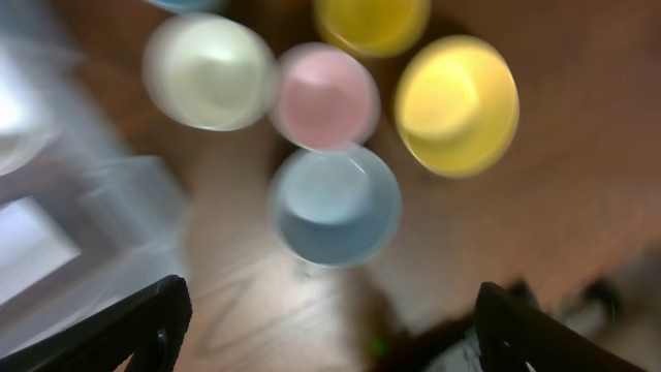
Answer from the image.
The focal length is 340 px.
[request] For this image, determine the depth of point (x=353, y=223).
[reply] about 356 millimetres
[request] Need depth of point (x=318, y=306) from the camera.
[reply] about 378 millimetres
[request] Distance of point (x=63, y=130) from the lens?
[reply] about 291 millimetres
[request] I'd like to know the distance between point (x=83, y=154) and point (x=390, y=239).
[reply] about 312 millimetres
[request] Estimate the camera's range to point (x=153, y=225).
[reply] about 324 millimetres
[request] Is point (x=473, y=49) in excess of 680 millimetres from the lens? (yes/no)
[reply] no
